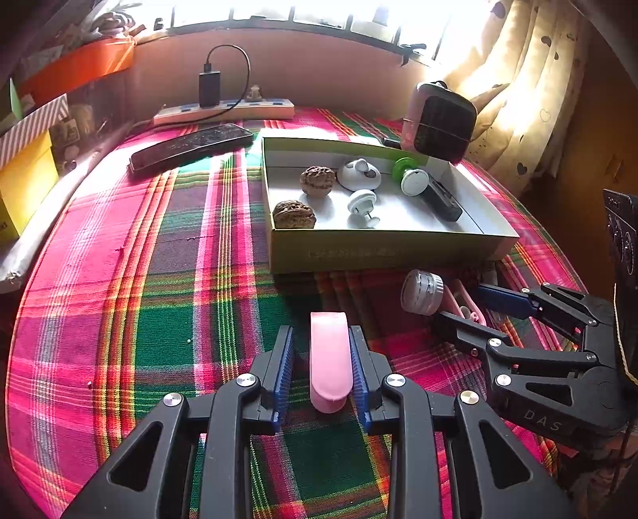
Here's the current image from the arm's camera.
camera range to the plaid cloth near (160, 319): 12 centimeters
pixel (352, 266) depth value: 16 centimeters
depth separation pixel (271, 133) to pixel (388, 78): 16 centimeters
depth of pixel (315, 209): 20 centimeters
distance camera to pixel (477, 302): 16 centimeters
